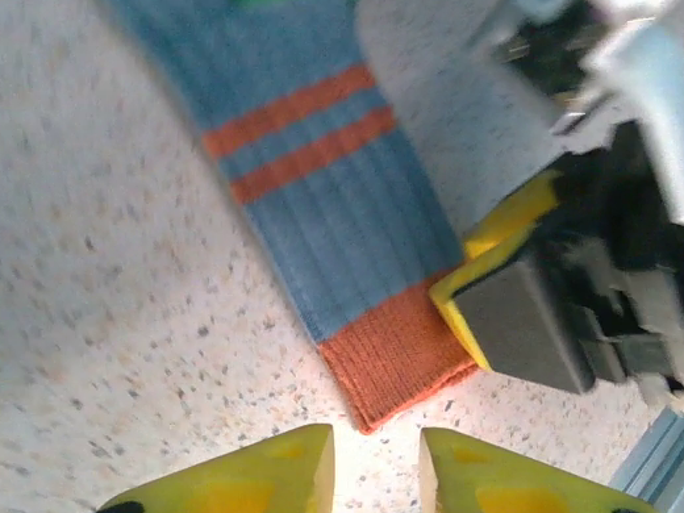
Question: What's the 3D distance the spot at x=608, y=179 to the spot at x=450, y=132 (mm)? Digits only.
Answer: 99

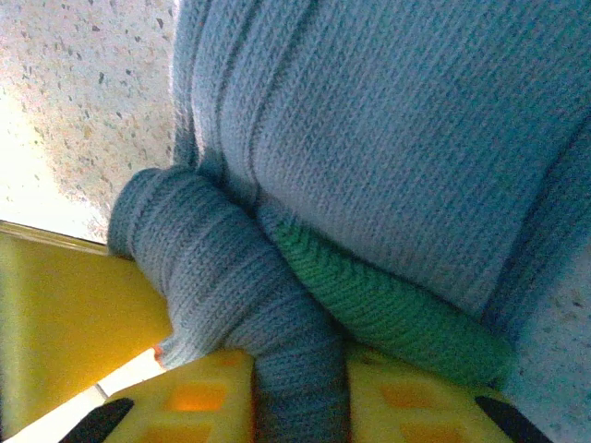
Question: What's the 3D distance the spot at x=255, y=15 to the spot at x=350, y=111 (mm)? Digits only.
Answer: 27

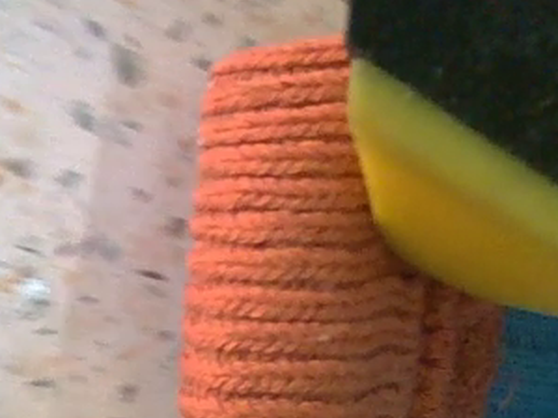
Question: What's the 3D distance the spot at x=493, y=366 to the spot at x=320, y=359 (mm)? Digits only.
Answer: 36

